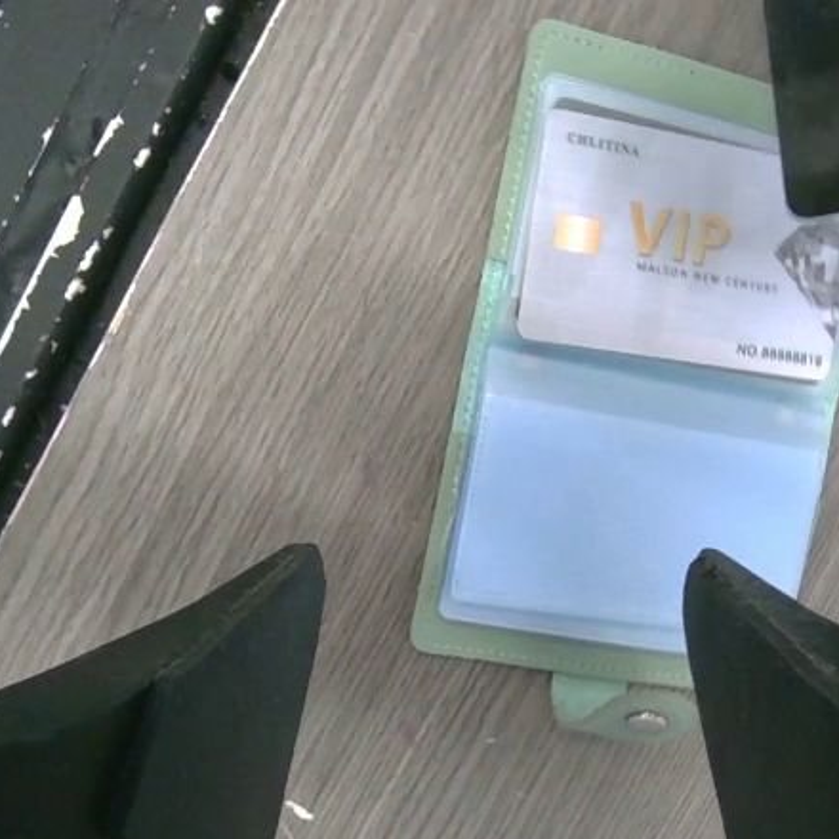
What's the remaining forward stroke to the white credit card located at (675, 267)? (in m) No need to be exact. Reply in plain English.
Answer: The white credit card located at (675, 267) is 0.09 m ahead.
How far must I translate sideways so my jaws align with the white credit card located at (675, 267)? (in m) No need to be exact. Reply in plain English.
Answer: Maybe 0.04 m to the right.
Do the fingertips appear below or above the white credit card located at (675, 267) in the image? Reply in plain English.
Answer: In the image, the fingertips are below the white credit card located at (675, 267).
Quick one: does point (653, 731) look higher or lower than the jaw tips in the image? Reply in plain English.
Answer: In the image, point (653, 731) appears lower than the jaw tips.
